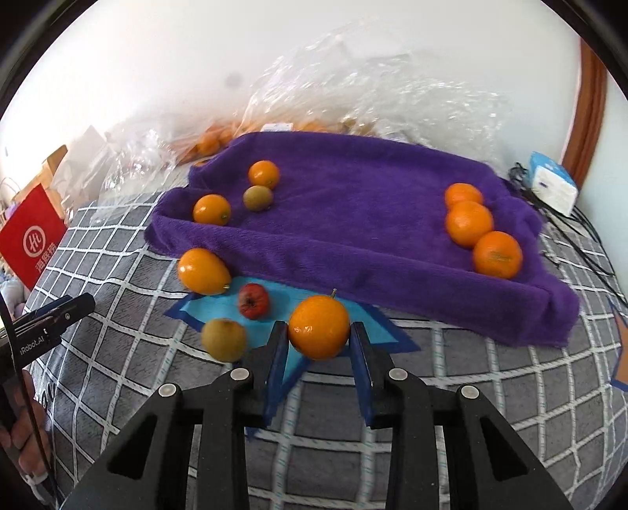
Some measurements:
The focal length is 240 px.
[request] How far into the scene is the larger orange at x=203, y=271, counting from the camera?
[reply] Somewhere near 0.15 meters.
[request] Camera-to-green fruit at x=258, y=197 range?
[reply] 0.21 meters.
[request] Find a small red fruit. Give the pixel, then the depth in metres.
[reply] x=254, y=300, 0.14 meters
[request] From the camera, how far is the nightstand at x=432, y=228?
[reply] I can't tell, because I don't see any nightstand.
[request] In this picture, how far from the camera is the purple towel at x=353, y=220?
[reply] The camera is 0.21 meters from the purple towel at x=353, y=220.
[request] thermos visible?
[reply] No
